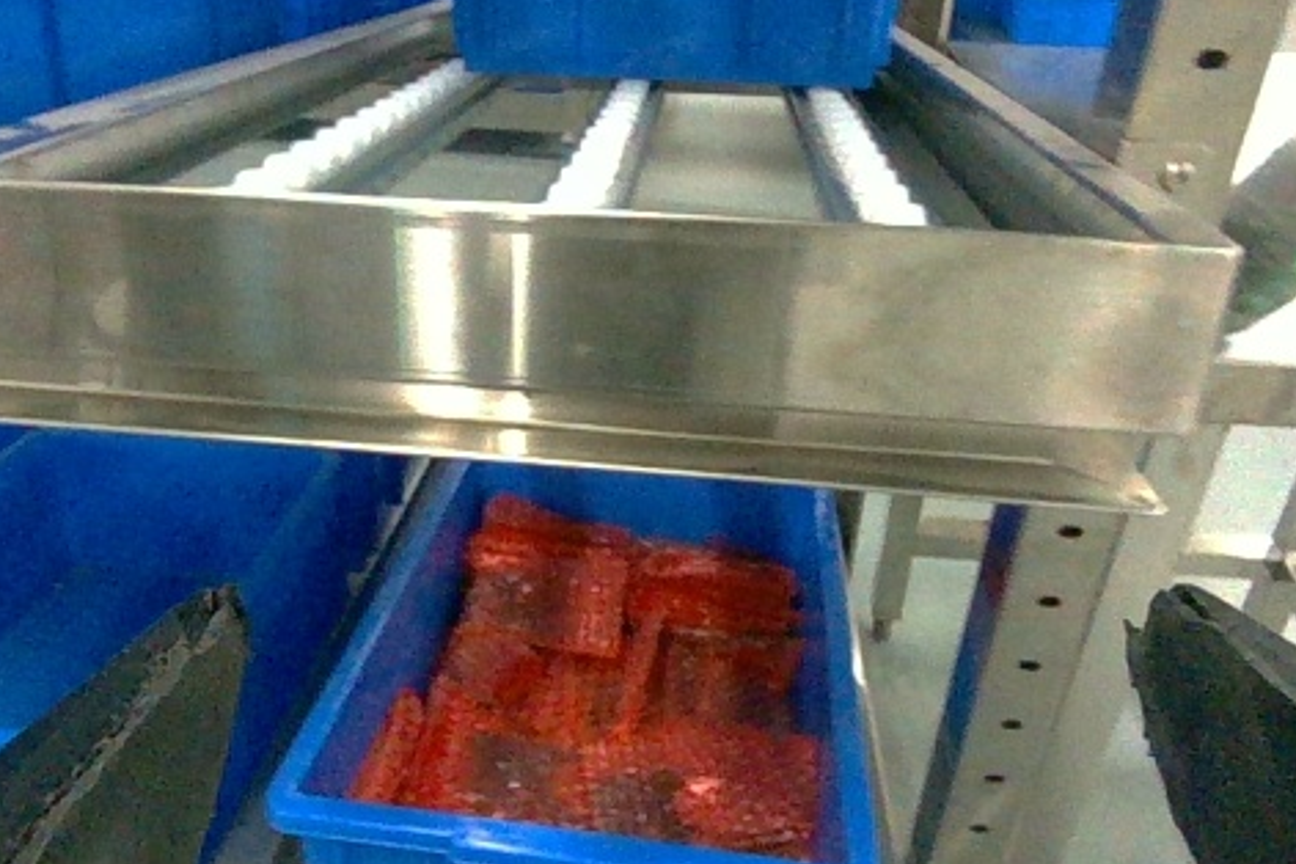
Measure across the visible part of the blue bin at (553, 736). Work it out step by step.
Physical size ≈ 35.4 cm
Opposite edges: (298, 736), (862, 736)
Apparent size = 862 − 298 = 564 px
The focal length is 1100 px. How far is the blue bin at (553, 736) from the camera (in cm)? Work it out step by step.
Distance = focal length × physical size / apparent size = 1100 × 35.4 / 564 = 69.0 cm
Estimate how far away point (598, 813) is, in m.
0.73
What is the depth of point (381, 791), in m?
0.72
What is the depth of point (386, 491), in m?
1.19
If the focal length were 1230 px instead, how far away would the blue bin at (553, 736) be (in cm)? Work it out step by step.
Distance = focal length × physical size / apparent size = 1230 × 35.4 / 564 = 77.2 cm
